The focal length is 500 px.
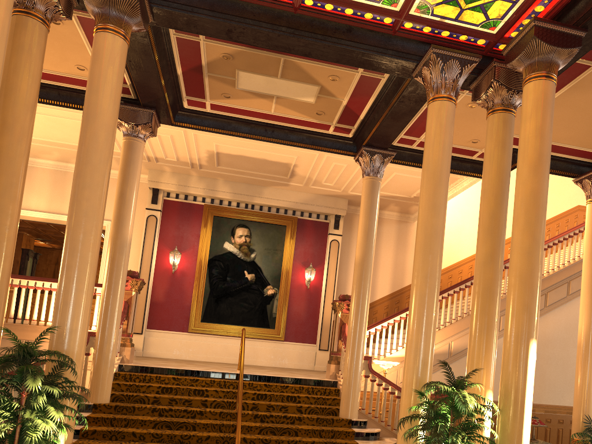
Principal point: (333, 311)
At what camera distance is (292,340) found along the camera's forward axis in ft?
45.3

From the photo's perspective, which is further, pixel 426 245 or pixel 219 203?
pixel 219 203

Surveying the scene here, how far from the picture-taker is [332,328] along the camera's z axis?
1429 centimetres

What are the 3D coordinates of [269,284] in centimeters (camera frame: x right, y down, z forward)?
(-181, -73, 1374)

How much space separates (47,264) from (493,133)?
16663 mm

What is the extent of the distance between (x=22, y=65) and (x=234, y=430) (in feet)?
18.7

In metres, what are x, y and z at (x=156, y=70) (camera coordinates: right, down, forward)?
(-2.61, -3.47, 7.22)

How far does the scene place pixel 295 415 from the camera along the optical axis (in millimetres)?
8835

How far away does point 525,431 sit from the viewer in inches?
209

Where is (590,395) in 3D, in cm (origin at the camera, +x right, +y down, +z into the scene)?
(466, 152, 915)

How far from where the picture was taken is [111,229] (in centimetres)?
840

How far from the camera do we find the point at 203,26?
6.11 metres

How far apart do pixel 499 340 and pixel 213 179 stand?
27.2 ft

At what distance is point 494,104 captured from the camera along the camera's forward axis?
6451 millimetres

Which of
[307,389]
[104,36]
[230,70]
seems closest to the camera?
[104,36]

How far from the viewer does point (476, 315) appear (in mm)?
6254

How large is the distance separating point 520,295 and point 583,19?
3074 millimetres

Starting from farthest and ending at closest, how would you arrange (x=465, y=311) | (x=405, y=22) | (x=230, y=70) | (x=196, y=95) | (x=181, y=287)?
(x=181, y=287) > (x=465, y=311) > (x=196, y=95) > (x=230, y=70) > (x=405, y=22)

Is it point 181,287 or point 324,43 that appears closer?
point 324,43

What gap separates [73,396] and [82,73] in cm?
594

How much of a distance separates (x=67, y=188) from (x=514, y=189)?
12.8m

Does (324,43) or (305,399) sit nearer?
(324,43)

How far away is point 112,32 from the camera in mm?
5436
